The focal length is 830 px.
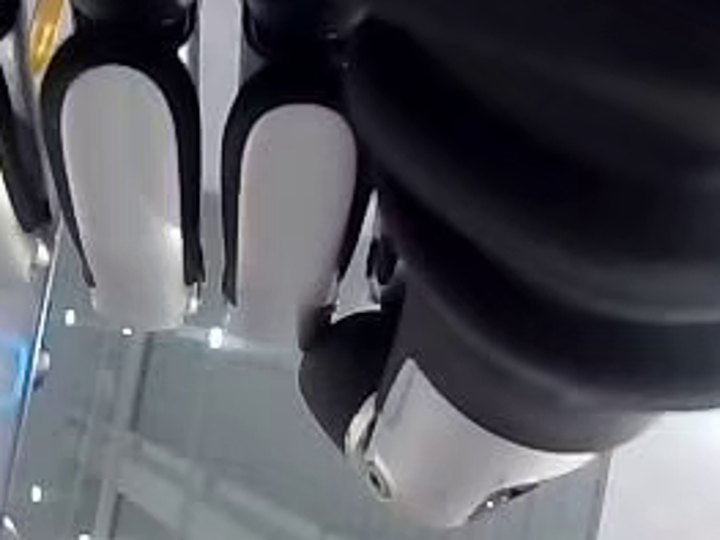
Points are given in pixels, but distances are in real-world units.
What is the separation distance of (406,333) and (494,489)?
0.084ft

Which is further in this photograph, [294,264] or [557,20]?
[294,264]

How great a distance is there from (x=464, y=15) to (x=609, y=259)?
0.022 meters

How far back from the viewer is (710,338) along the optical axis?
7.9cm

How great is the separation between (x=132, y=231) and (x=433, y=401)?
4.4 cm

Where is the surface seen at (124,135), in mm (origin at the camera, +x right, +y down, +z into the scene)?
(-28, -15, 95)

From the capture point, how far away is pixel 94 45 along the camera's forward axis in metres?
0.090

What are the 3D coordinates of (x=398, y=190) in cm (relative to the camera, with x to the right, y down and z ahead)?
(0.3, -0.7, 8.1)

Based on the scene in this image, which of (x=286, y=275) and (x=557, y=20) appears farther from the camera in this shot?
(x=286, y=275)

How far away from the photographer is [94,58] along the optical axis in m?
0.089

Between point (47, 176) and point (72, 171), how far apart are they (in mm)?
12

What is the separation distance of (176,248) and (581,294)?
0.185ft

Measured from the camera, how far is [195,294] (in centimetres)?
11.8

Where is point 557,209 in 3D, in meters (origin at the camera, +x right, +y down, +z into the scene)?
(0.015, -0.004, 0.068)

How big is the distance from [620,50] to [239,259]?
58mm

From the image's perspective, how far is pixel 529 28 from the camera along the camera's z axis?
6.0 centimetres

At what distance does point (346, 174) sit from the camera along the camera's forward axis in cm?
9.6

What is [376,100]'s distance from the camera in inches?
2.94

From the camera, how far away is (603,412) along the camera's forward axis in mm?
87

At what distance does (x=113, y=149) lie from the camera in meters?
0.096
